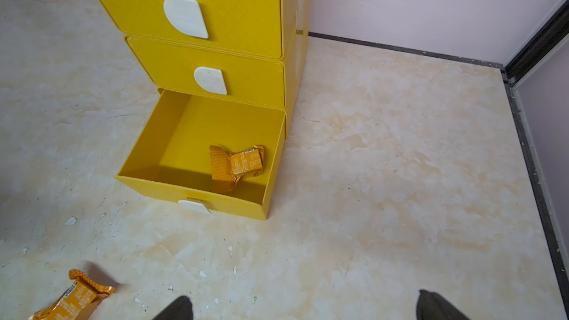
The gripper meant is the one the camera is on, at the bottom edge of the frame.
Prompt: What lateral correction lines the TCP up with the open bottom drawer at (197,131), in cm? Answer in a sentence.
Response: To line the gripper up with the open bottom drawer at (197,131), it needs to move 18.5 cm to the left.

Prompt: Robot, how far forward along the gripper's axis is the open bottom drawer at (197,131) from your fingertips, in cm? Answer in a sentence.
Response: The fingertips would come level with the open bottom drawer at (197,131) after a forward move of 31.5 cm.

